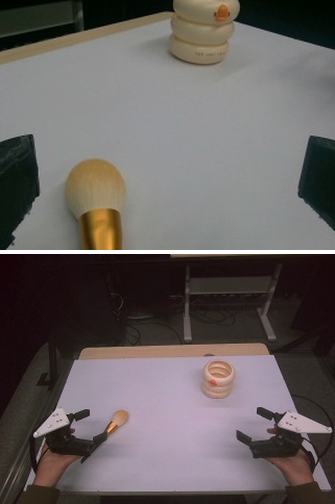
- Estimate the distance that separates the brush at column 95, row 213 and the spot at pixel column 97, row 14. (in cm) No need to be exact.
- ~179 centimetres
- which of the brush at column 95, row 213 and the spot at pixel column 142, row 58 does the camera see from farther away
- The spot at pixel column 142, row 58
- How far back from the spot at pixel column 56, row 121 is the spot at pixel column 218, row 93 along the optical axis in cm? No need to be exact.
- ~9 centimetres
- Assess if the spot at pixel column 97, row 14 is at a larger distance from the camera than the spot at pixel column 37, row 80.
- Yes
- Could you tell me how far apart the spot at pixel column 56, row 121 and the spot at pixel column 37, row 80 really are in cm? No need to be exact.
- ~10 centimetres
